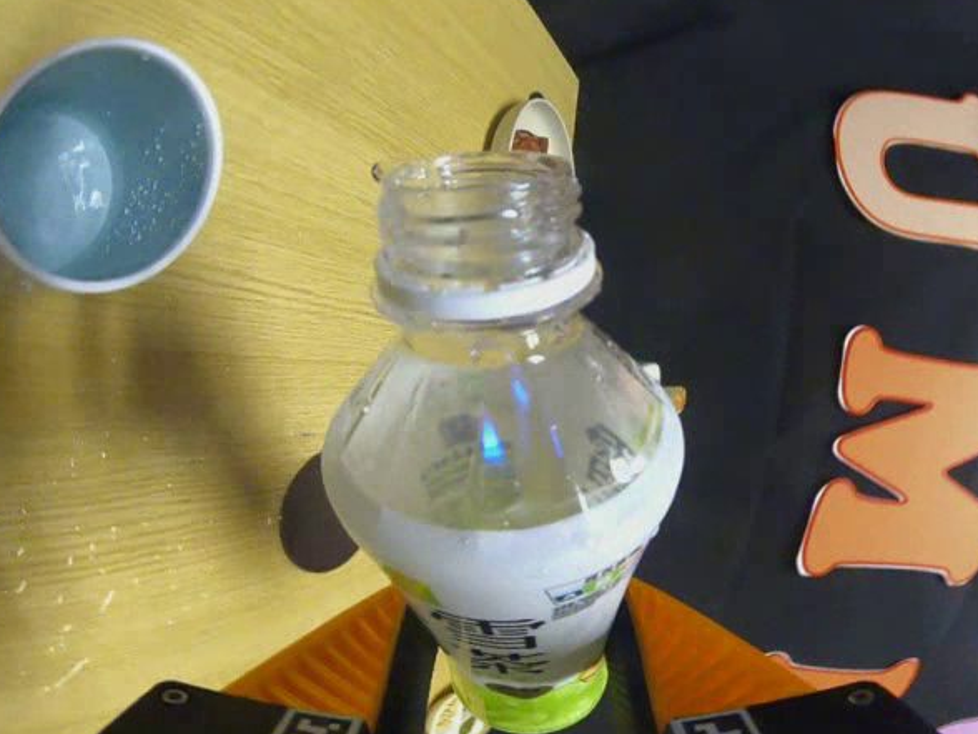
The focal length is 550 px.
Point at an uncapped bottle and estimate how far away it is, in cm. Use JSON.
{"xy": [506, 471], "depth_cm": 7.4}
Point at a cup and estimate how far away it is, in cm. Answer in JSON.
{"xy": [100, 165], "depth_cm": 14.9}
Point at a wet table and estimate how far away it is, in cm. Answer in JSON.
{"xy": [147, 471], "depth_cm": 19.8}
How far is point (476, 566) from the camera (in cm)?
7.2
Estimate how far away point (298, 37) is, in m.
0.255
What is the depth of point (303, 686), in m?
0.083
